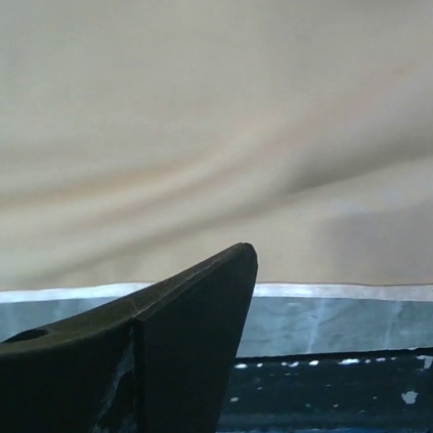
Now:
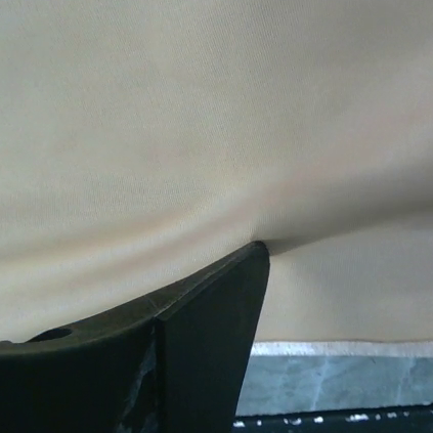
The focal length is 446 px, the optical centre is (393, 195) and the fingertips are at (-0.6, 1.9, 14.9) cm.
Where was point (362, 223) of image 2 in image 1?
[356, 171]
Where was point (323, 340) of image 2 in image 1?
[320, 282]
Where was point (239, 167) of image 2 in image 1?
[249, 117]
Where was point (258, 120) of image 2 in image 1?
[267, 74]
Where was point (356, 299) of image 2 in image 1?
[350, 243]
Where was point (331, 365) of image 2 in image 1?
[326, 308]
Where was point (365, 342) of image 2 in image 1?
[357, 285]
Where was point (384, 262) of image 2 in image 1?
[375, 208]
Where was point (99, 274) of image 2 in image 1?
[122, 213]
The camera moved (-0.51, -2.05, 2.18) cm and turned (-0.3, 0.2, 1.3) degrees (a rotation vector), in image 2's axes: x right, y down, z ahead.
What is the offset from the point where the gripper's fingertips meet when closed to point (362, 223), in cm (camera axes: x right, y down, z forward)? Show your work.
Same point in image 1: (356, 171)
Lens distortion: small
With the camera's turn undone = (356, 171) rotated by (0.3, -0.2, -1.3) degrees = (354, 170)
Disparity in y = 170 − 223 = -53 px
Pixels from centre = 170 − 195 = -25 px
Depth = (focal length × move down − pixels from centre × move ahead) ÷ disparity = (446 × (-2.05) − (-25) × 2.18) ÷ (-53) = (-914.3 − (-54.5)) ÷ (-53) = -859.8 ÷ (-53) = 16.2 cm
Right of the camera = (x − centre x) × depth ÷ focal length = (362 − 393) × 16.2 ÷ 446 = -1.1 cm
Down from the camera = (y − centre y) × depth ÷ focal length = (223 − 195) × 16.2 ÷ 446 = 1.0 cm
Offset = (right, down, depth) − fingertips = (-1.1, 1.0, 16.2) − (-0.6, 1.9, 14.9) = (-0.5, -0.9, 1.3) cm
Would the fingertips close on that exact spot? maybe
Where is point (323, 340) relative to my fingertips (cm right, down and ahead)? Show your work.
Same point in image 1: (320, 282)
Lens distortion: small
With the camera's turn undone = (320, 282) rotated by (0.3, -0.2, -1.3) degrees = (320, 281)
Disparity in y = 281 − 340 = -59 px
Pixels from centre = 281 − 195 = 86 px
Depth = (focal length × move down − pixels from centre × move ahead) ÷ disparity = (446 × (-2.05) − 86 × 2.18) ÷ (-59) = (-914.3 − 187.48) ÷ (-59) = -1101.78 ÷ (-59) = 18.7 cm
Right of the camera = (x − centre x) × depth ÷ focal length = (323 − 393) × 18.7 ÷ 446 = -2.9 cm
Down from the camera = (y − centre y) × depth ÷ focal length = (340 − 195) × 18.7 ÷ 446 = 6.1 cm
Offset = (right, down, depth) − fingertips = (-2.9, 6.1, 18.7) − (-0.6, 1.9, 14.9) = (-2.3, 4.2, 3.8) cm
Would the fingertips close on that exact spot? no
